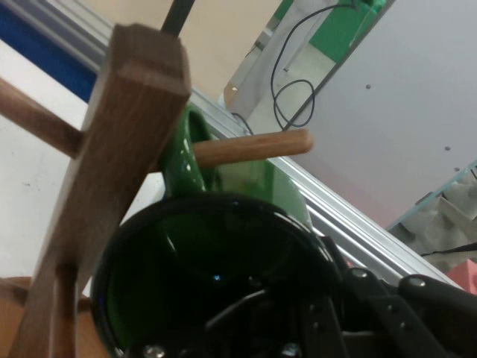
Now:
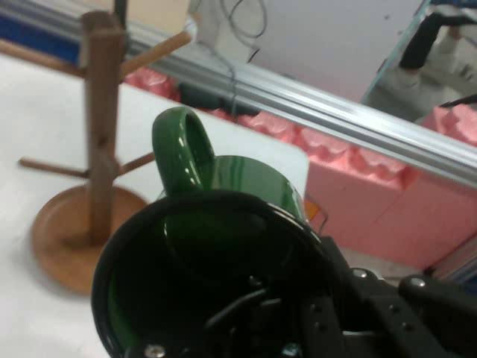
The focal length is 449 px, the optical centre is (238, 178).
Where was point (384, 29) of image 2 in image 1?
[441, 161]
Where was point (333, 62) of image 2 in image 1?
[372, 178]
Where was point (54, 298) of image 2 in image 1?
out of view
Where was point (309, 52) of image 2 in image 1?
[349, 160]
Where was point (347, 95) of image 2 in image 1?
[376, 218]
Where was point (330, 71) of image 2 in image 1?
[365, 186]
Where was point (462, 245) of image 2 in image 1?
out of view
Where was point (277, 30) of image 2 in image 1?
[321, 126]
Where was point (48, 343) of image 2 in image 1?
out of view
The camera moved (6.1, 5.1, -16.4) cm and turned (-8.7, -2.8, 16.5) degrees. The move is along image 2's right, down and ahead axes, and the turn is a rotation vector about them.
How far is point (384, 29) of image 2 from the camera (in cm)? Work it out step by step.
Match in image 1: (441, 161)
Lens distortion: small
Without the rotation = (441, 161) rotated by (8.7, 2.8, -16.5) degrees = (450, 28)
Shift in x = 450 − 384 = 66 px
Pixels from centre = 450 − 238 = 212 px
Depth = (focal length × move right − pixels from centre × move ahead) ÷ shift = (449 × 6.1 − 212 × (-16.4)) ÷ 66 = (2738.9 − (-3476.8)) ÷ 66 = 6215.7 ÷ 66 = 94.2 cm
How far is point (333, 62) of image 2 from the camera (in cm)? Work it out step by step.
Match in image 1: (372, 178)
Lens distortion: small
Without the rotation = (372, 178) rotated by (8.7, 2.8, -16.5) degrees = (383, 67)
Shift in x = 383 − 333 = 50 px
Pixels from centre = 383 − 238 = 145 px
Depth = (focal length × move right − pixels from centre × move ahead) ÷ shift = (449 × 6.1 − 145 × (-16.4)) ÷ 50 = (2738.9 − (-2378)) ÷ 50 = 5116.9 ÷ 50 = 102.3 cm
